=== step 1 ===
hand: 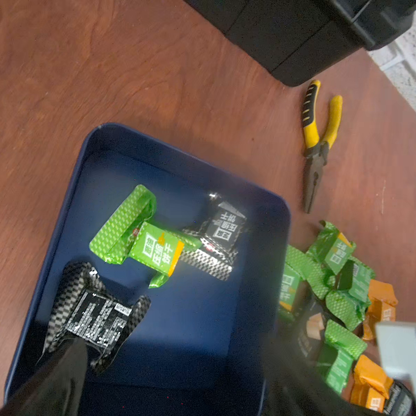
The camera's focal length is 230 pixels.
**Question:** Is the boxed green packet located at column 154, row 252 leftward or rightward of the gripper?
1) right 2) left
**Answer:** 2

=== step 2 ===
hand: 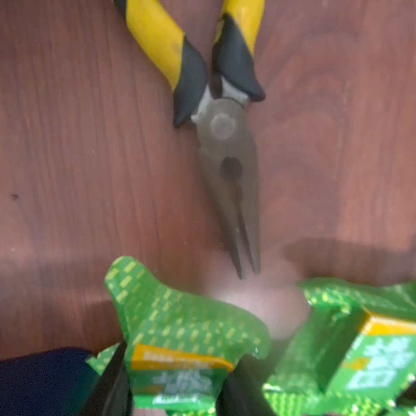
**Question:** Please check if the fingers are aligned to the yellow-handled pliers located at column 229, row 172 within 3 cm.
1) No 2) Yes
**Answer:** 1

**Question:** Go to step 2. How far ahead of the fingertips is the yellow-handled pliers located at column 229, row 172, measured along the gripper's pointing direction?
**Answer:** 2.8 cm

